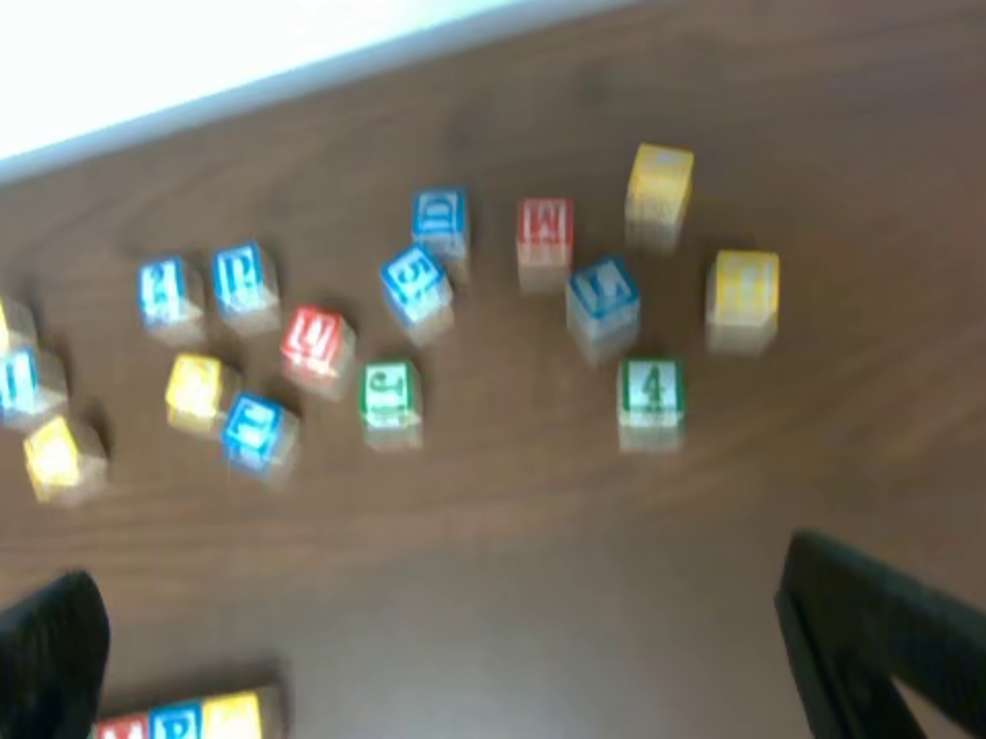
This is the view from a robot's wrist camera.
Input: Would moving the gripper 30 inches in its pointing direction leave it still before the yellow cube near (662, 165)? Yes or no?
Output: no
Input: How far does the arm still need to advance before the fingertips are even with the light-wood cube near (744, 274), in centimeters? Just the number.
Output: 26.7
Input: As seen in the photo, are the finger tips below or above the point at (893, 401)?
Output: below
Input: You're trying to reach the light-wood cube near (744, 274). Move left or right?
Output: right
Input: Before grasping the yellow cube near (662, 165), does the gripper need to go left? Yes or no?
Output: no
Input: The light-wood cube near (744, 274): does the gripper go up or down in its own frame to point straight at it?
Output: down
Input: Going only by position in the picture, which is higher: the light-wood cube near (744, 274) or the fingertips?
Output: the light-wood cube near (744, 274)
